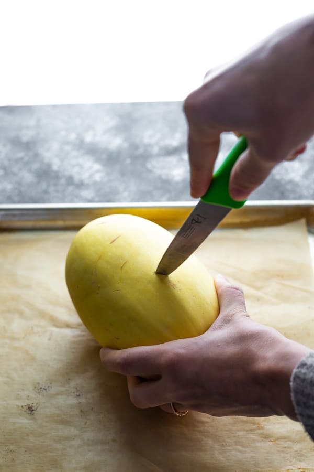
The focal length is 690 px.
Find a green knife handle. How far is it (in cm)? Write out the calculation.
Pixel: (223, 179)
Edge pixels: (216, 204), (242, 136)
Span in the image = sqrt((242 - 216)**2 + (204 - 136)**2) = 73 px
Real span ~ 5.9 cm
Distance = focal length * real span / span in the image = 690 * 5.9 / 73 = 55.8 cm
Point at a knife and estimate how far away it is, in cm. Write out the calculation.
Pixel: (204, 214)
Edge pixels: (165, 274), (246, 139)
Span in the image = sqrt((246 - 165)**2 + (274 - 139)**2) = 157 px
Real span ~ 14.1 cm
Distance = focal length * real span / span in the image = 690 * 14.1 / 157 = 62.0 cm
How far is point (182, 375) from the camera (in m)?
0.636
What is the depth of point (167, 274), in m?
0.696
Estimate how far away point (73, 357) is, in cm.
77.5
